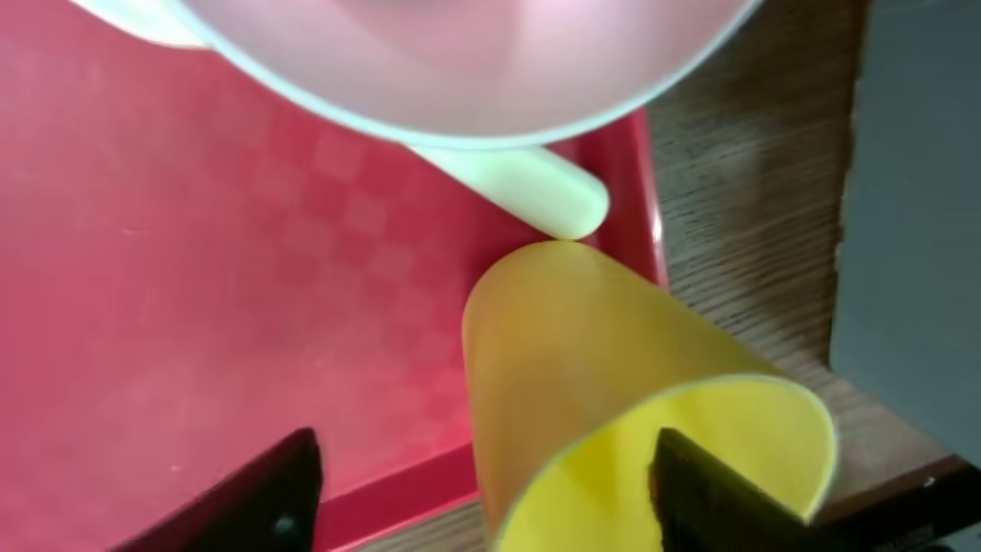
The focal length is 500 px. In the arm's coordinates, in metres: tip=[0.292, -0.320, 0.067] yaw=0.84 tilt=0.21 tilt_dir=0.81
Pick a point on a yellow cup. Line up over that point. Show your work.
Yellow cup: pixel (601, 367)
Where the gripper would land: (486, 453)
Offset right in the image: about 0.019 m
Offset up in the image: about 0.019 m
Image right, in the arm's axes = (cos(yaw), sin(yaw)) = (cos(0.84), sin(0.84)) = (0.667, 0.745)
Image up, in the arm's axes = (-sin(yaw), cos(yaw)) = (-0.745, 0.667)
Move = offset right * image right + offset up * image up = 0.019 * (0.667, 0.745) + 0.019 * (-0.745, 0.667) = (-0.001, 0.027) m
Target = tip + move = (0.292, -0.320) + (-0.001, 0.027) = (0.291, -0.293) m
Distance to move = sqrt((-0.001)^2 + 0.027^2) = 0.027 m
Lined up already (within 0.02 m)? 0.027 >= 0.02, so no
